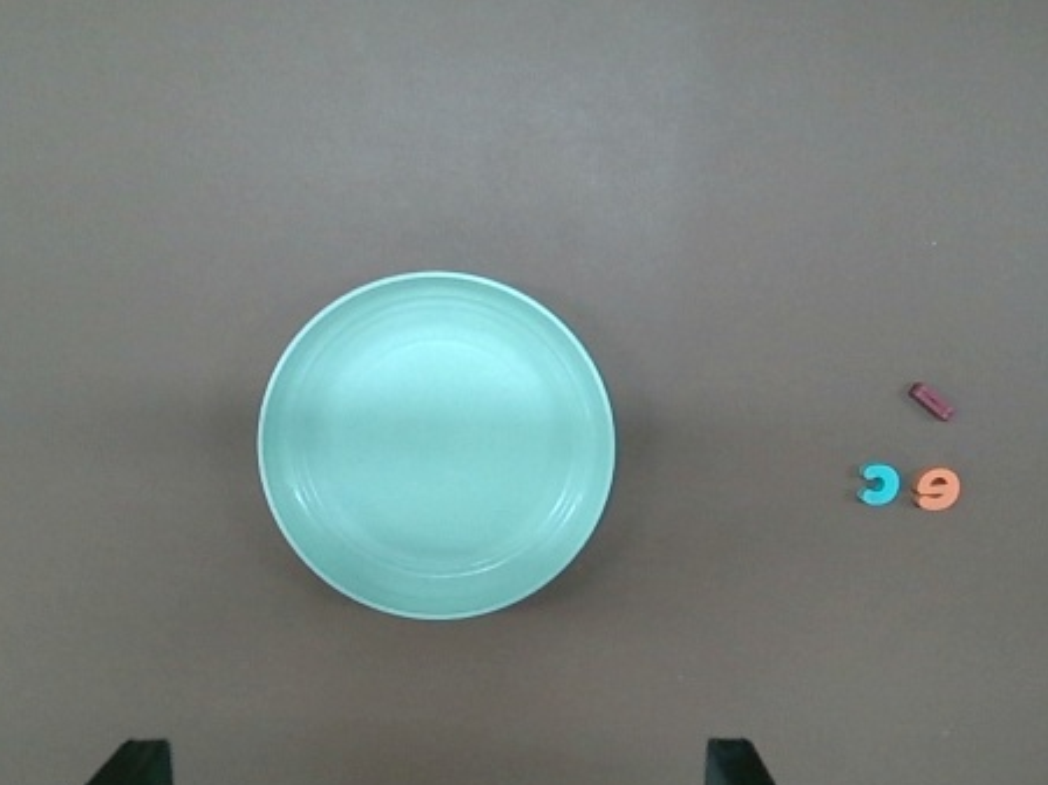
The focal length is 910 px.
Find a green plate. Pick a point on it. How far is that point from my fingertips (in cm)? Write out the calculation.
Where the fingertips would meet: pixel (441, 759), depth ≈ 16.4 cm
Green plate: pixel (436, 429), depth ≈ 52.1 cm
Forward = object depth − fingertip depth = 52.1 − 16.4 = 35.7 cm
Right of the fingertips ≈ -2.5 cm
Down from the fingertips ≈ -5.5 cm
Straight-line distance = √(forward² + right² + down²) = √(35.7² + (-2.5)² + (-5.5)²) = 36.2 cm
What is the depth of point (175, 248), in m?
0.505
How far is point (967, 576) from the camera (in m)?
0.545
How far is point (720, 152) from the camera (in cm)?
50.0
